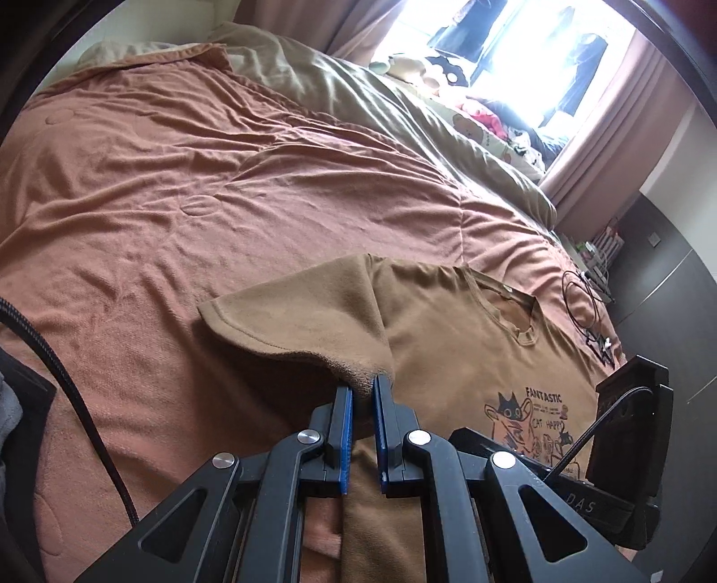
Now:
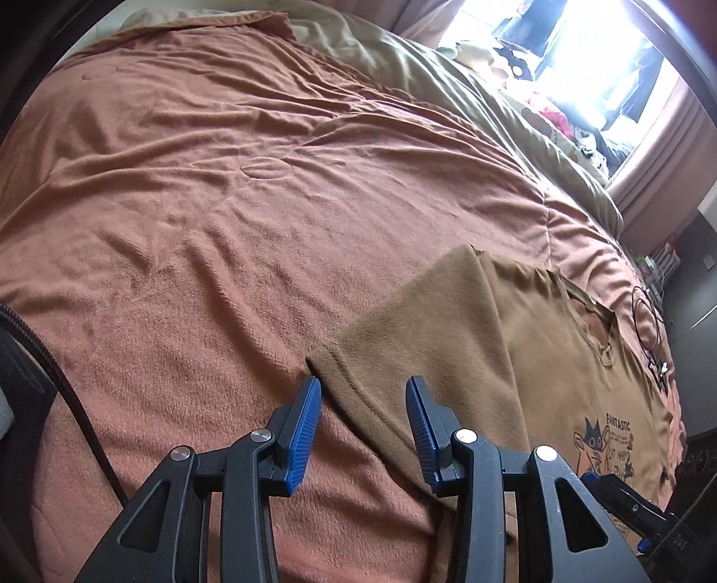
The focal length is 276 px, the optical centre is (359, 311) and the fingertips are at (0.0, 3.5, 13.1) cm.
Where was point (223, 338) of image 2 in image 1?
[173, 342]
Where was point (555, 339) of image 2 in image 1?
[461, 326]
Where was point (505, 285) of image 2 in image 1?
[404, 284]
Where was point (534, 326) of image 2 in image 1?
[436, 317]
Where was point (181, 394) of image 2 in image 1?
[147, 384]
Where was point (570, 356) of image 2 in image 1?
[479, 340]
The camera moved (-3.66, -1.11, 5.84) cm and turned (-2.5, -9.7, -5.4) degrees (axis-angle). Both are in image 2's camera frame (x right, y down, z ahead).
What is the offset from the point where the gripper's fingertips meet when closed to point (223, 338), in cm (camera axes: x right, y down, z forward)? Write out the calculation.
Match in image 1: (173, 342)
Lens distortion: noticeable, but triangulation still works here
Without the rotation = (173, 342) rotated by (2.5, 9.7, 5.4) degrees = (234, 314)
Parallax in y = 314 - 338 = -24 px
Pixels from centre = 314 - 311 = 3 px
Depth = (focal length * move down - pixels from centre * move ahead) / parallax = (276 * (-1.11) - 3 * 5.84) / (-24) = (-306.36 - 17.52) / (-24) = -323.88 / (-24) = 13.5 cm
Right of the camera: about -7.3 cm
Down from the camera: about 1.5 cm
Offset = (right, down, depth) - fingertips = (-7.3, 1.5, 13.5) - (0.0, 3.5, 13.1) = (-7.3, -2.0, 0.4) cm
If I closed now, would that point be between the fingertips? no
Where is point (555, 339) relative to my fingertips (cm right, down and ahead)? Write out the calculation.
Match in image 1: (461, 326)
Lens distortion: too large to triangulate
Depth by eye: about 24.2 cm
Right of the camera: about 21.1 cm
Down from the camera: about 3.0 cm
Offset = (right, down, depth) - fingertips = (21.1, 3.0, 24.2) - (0.0, 3.5, 13.1) = (21.1, -0.5, 11.1) cm
If I closed now, would that point be between the fingertips? no
